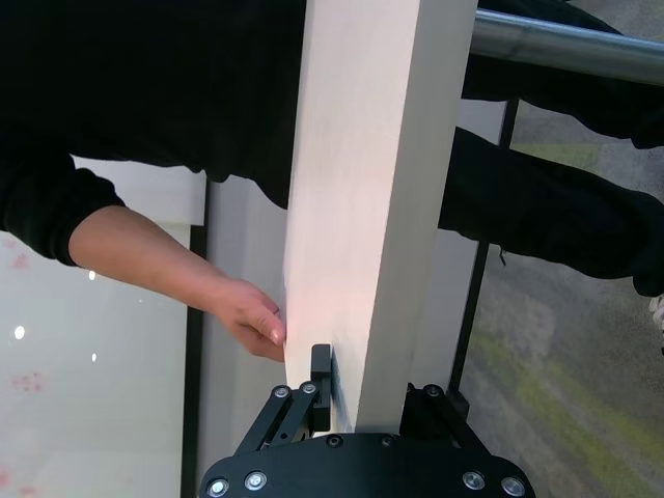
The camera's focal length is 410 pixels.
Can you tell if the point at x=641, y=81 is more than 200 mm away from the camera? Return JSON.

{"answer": true}

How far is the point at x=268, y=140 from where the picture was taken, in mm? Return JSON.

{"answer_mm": 620}

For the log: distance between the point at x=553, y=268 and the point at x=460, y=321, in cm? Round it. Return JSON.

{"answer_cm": 55}

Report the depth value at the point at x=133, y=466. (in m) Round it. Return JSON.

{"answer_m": 1.55}

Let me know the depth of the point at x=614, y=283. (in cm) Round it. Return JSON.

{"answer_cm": 96}

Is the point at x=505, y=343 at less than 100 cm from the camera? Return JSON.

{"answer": false}

